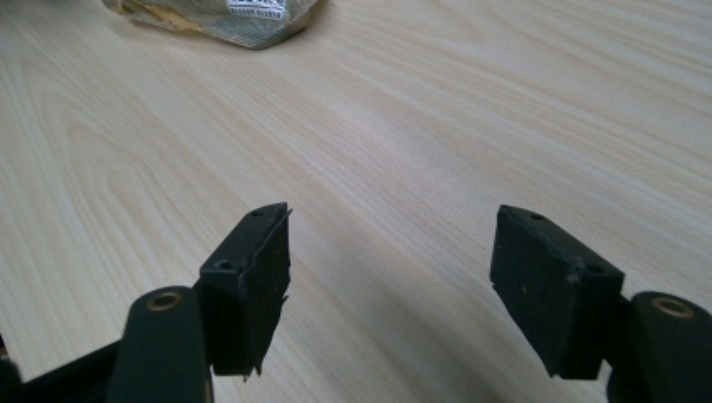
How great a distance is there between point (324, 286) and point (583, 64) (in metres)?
0.141

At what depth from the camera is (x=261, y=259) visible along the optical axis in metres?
0.071

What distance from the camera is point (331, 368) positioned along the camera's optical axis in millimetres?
120

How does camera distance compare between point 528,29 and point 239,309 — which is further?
point 528,29

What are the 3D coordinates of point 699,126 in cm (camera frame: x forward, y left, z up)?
(13.3, -12.6, 2.7)

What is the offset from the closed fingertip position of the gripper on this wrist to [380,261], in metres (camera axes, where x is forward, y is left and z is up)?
(0.020, 0.000, -0.015)

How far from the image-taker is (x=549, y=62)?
0.157 metres

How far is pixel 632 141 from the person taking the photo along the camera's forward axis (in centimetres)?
13.5

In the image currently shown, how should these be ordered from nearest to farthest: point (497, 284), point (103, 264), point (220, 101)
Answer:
1. point (497, 284)
2. point (103, 264)
3. point (220, 101)

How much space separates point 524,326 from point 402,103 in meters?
0.110

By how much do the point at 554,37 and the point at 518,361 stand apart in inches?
5.47

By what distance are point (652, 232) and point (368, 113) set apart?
0.114 metres

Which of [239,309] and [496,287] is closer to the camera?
[239,309]

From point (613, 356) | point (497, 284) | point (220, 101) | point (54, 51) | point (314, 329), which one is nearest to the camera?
point (613, 356)

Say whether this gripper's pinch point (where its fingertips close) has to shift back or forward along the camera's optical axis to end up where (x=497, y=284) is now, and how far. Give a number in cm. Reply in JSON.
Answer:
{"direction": "back", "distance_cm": 2.0}

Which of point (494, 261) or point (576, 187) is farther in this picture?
point (576, 187)

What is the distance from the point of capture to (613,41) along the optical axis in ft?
0.512

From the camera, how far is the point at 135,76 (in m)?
0.209

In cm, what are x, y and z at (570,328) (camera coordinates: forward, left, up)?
(6.7, -4.0, -2.3)

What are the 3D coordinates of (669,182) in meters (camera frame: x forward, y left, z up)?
(0.126, -0.109, 0.007)

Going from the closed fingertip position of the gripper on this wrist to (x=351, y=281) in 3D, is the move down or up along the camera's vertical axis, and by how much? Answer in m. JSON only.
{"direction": "down", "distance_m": 0.022}

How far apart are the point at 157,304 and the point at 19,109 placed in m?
0.238

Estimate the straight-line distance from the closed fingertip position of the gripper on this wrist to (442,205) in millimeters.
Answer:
35

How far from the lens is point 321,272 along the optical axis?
13.5 centimetres

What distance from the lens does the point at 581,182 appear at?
0.432 ft

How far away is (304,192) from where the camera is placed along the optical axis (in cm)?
15.1

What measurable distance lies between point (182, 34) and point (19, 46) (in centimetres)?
13.0
